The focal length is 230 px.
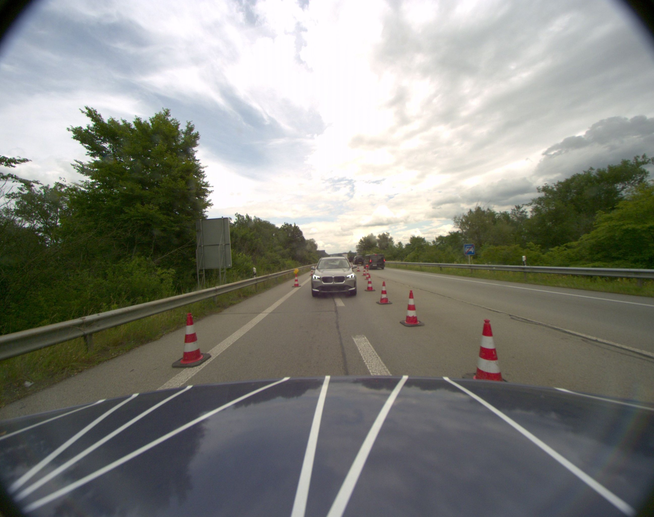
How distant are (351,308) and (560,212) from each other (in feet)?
200

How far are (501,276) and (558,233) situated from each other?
4426cm

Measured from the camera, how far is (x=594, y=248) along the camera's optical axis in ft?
39.8

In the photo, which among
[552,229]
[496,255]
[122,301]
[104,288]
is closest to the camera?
[122,301]

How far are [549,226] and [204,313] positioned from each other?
202ft

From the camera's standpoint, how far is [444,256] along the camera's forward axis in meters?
26.9

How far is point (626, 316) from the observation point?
5.53m

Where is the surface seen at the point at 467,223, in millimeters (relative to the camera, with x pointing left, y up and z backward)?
(-24851, 6123, -40497)

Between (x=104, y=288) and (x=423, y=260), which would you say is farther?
(x=423, y=260)

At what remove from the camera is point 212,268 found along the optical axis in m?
11.1

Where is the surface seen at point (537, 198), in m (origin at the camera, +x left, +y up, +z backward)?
(-56.14, 16.05, -61.27)

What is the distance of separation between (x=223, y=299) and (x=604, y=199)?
73.4 metres

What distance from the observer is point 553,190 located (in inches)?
2244

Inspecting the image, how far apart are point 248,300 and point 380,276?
12004 millimetres

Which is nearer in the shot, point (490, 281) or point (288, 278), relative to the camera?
point (490, 281)

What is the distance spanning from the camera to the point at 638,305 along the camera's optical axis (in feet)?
21.1

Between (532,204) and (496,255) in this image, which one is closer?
(496,255)

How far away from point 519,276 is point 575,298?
6.04 meters

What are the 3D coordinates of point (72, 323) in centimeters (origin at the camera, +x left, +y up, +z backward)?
(681, -174, -616)

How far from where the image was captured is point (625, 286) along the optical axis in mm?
9036

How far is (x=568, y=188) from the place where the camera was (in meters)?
55.8

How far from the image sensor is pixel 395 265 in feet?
116

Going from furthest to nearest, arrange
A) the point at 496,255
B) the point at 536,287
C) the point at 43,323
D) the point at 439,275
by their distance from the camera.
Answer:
1. the point at 496,255
2. the point at 439,275
3. the point at 536,287
4. the point at 43,323
